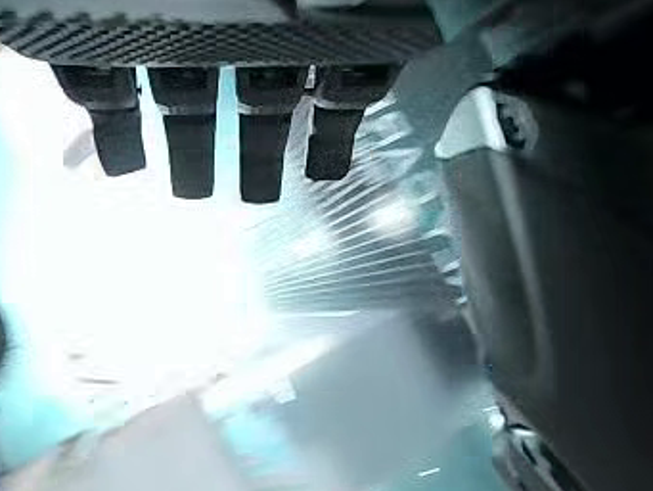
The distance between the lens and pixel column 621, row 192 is 2.3 inches.
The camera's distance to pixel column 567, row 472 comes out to 4.1 inches.
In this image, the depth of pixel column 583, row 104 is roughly 2.4 inches.
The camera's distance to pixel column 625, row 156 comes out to 2.2 inches.
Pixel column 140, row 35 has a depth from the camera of 2.7 inches.
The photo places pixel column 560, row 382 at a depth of 3.8 inches.
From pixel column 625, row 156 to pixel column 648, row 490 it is 2.3 inches.
